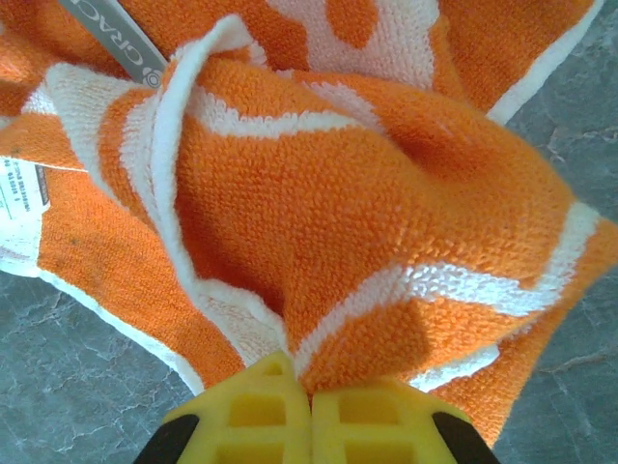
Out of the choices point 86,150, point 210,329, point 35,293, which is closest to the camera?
point 86,150

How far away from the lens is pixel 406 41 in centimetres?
9.5

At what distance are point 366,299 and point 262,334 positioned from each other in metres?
0.039

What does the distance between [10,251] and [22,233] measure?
0.011 metres

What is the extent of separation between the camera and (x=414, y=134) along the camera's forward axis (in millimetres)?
82

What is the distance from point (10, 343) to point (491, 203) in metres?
0.211

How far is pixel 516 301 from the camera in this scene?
0.068 metres

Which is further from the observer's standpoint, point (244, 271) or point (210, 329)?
point (210, 329)

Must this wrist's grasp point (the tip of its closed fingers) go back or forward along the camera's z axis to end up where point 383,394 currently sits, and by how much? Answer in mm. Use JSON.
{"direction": "back", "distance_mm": 23}

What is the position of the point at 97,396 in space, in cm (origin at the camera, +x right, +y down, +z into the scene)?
(-9.7, 7.6, 16.8)

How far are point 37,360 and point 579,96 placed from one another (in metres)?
0.235

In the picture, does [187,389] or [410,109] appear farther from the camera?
[187,389]

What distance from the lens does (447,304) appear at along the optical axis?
0.067 meters

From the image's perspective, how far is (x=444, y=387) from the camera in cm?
10.3

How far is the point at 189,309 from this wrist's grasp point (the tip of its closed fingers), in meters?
0.070

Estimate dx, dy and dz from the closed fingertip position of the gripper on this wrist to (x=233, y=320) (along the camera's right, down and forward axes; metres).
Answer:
(-0.021, -0.012, 0.003)

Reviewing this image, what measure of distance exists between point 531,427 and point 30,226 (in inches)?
7.83

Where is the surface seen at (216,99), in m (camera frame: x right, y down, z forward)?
(-0.021, -0.028, 0.081)

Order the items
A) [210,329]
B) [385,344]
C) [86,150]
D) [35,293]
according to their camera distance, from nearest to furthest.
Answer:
[385,344], [86,150], [210,329], [35,293]

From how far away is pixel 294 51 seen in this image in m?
0.107

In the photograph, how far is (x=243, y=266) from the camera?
8.6 cm

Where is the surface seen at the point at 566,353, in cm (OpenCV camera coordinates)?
(8.1, 4.0, 12.0)

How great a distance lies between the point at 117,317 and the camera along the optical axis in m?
0.151

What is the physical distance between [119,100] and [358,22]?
6.3 centimetres

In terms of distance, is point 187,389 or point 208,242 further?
point 187,389

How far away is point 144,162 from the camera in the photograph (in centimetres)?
8.4

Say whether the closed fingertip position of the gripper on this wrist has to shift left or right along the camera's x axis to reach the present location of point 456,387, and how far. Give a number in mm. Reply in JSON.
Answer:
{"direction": "right", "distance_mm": 39}
